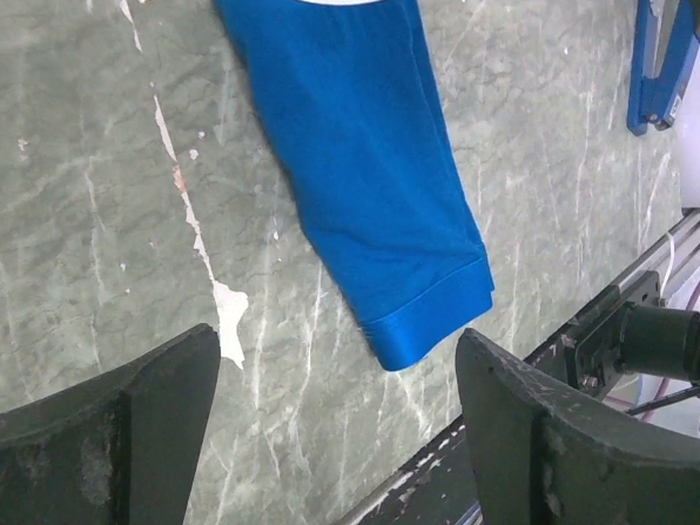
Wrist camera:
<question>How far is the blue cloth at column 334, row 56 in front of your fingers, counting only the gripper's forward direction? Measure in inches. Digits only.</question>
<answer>5.3</answer>
